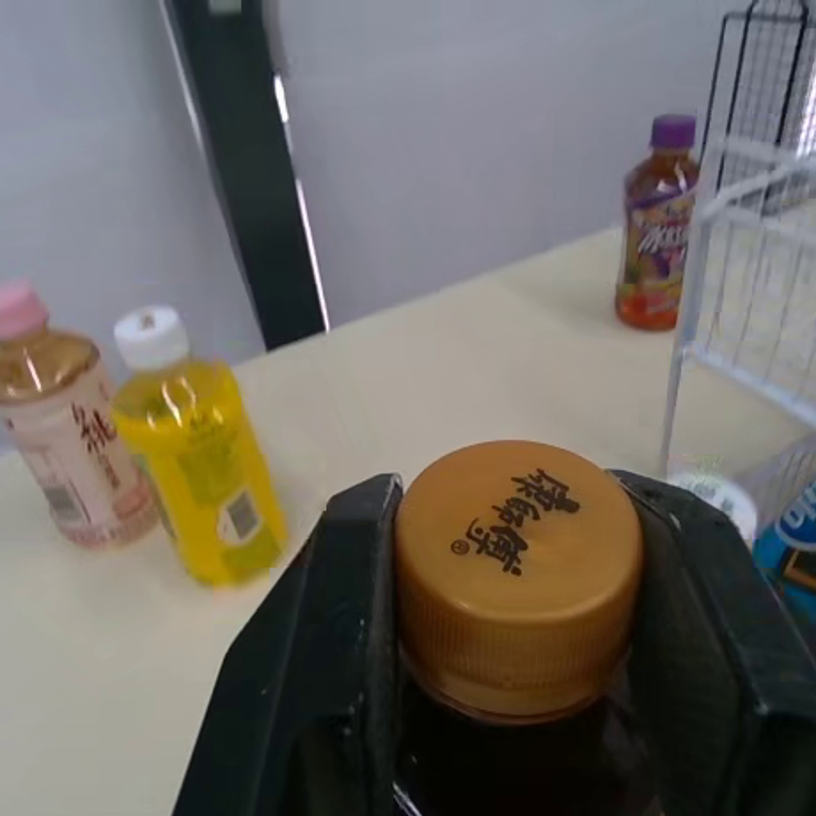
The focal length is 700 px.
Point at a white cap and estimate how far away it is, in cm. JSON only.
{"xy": [149, 336], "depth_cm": 30.8}
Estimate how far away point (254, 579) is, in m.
0.389
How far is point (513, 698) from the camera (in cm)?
7.5
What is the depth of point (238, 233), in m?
0.721
